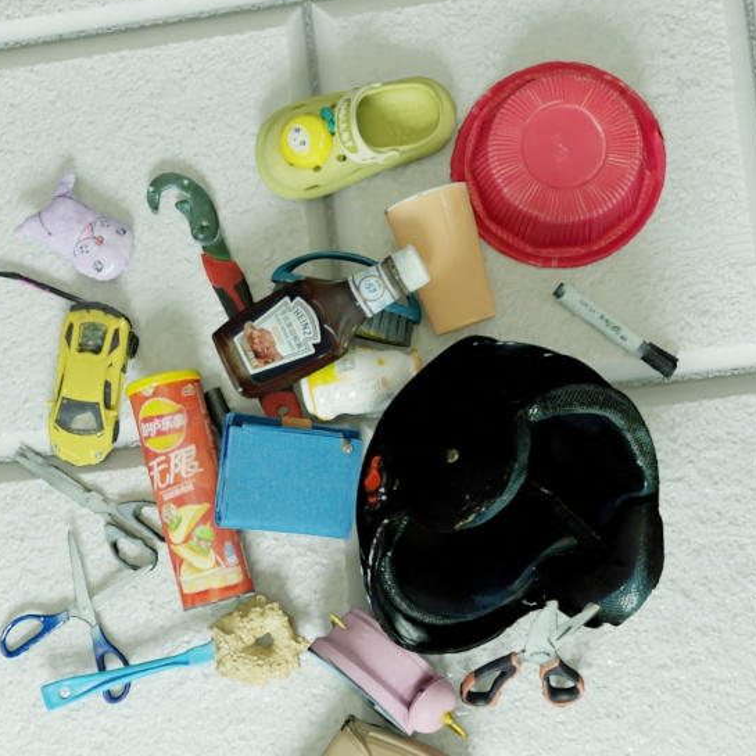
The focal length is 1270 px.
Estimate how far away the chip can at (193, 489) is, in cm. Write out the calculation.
Opposite edges: (160, 373), (218, 602)
Physical span across the view: about 21.7 cm
Span in the image = sqrt((218 - 160)^2 + (602 - 373)^2) = 236 px
Depth = focal length * physical span / span in the image = 1270 * 21.7 / 236 = 116.8 cm
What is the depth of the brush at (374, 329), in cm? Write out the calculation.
Opposite edges: (284, 262), (410, 345)
Physical span across the view: about 13.7 cm
Span in the image = sqrt((410 - 284)^2 + (345 - 262)^2) = 151 px
Depth = focal length * physical span / span in the image = 1270 * 13.7 / 151 = 115.2 cm
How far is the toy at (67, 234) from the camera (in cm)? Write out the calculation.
Opposite edges: (45, 206), (121, 274)
Physical span across the view: about 9.7 cm
Span in the image = sqrt((121 - 45)^2 + (274 - 206)^2) = 102 px
Depth = focal length * physical span / span in the image = 1270 * 9.7 / 102 = 120.8 cm
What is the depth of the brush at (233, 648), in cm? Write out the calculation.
Opposite edges: (48, 709), (283, 611)
Physical span across the view: about 23.5 cm
Span in the image = sqrt((283 - 48)^2 + (709 - 611)^2) = 255 px
Depth = focal length * physical span / span in the image = 1270 * 23.5 / 255 = 117.0 cm
